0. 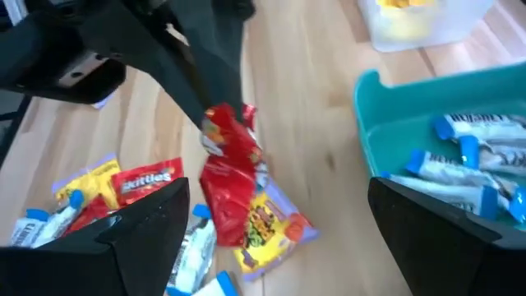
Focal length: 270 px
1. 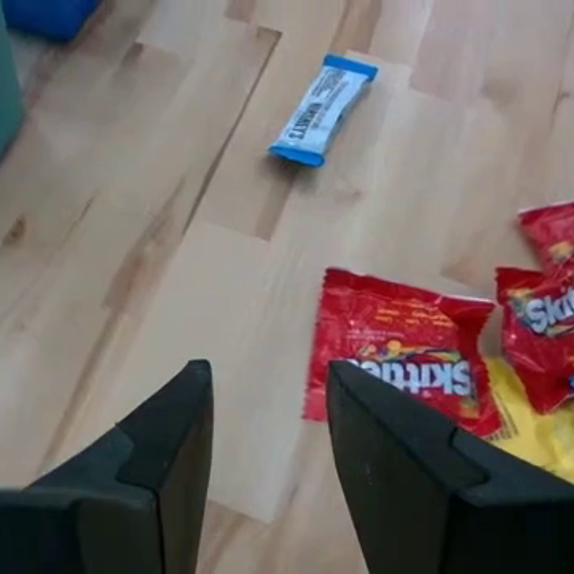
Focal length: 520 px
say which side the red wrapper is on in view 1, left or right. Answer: Right
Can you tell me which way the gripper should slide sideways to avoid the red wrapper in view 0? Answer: Right
